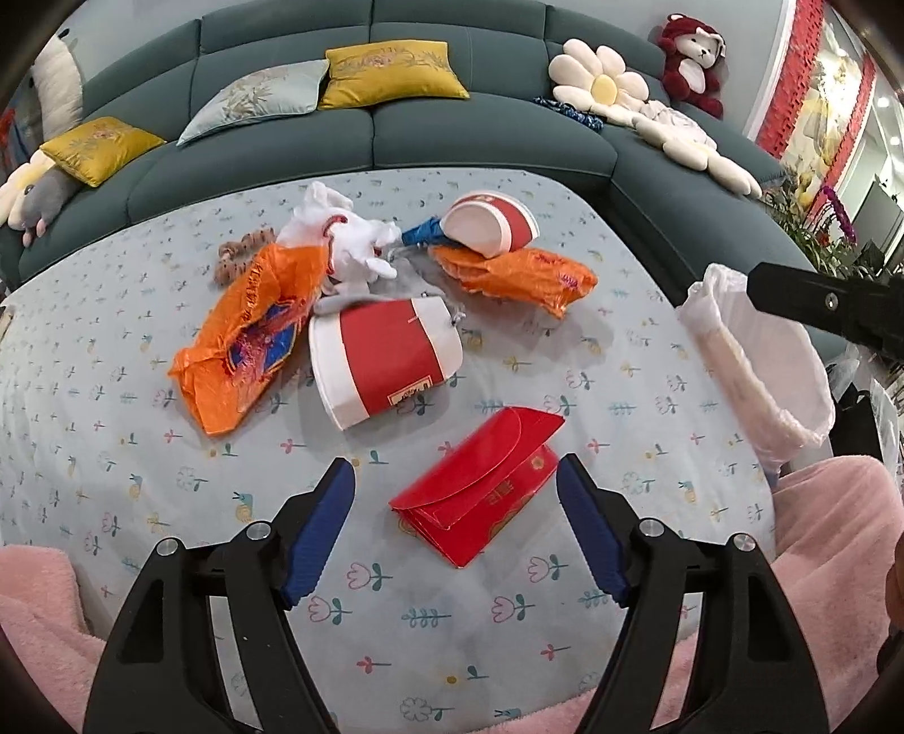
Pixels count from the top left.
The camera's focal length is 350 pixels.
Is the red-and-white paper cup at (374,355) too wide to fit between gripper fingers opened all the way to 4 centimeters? yes
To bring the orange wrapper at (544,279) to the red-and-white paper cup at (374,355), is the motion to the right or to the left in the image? left
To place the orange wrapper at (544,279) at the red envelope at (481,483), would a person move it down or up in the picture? down
